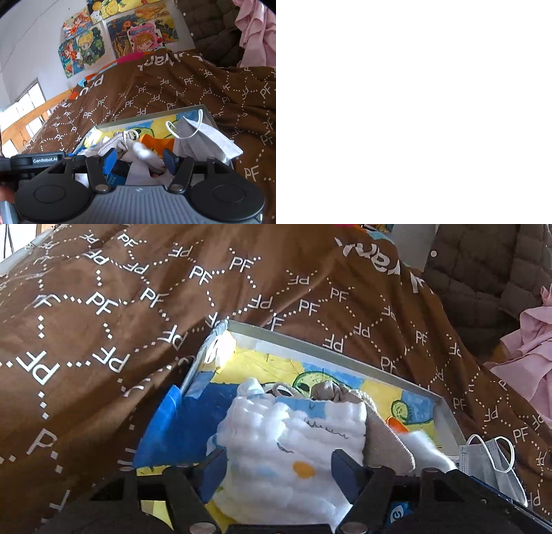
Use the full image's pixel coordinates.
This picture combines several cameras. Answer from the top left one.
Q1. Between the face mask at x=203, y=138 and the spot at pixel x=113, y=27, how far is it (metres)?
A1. 1.079 metres

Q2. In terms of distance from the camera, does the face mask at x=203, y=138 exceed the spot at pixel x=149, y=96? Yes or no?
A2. no

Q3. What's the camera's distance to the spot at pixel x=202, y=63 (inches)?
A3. 14.7 inches

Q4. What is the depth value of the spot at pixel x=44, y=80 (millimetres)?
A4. 1138 millimetres

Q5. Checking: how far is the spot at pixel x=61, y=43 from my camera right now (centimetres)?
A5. 91.8 centimetres

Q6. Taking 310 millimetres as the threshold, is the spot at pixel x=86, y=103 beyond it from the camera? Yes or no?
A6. yes

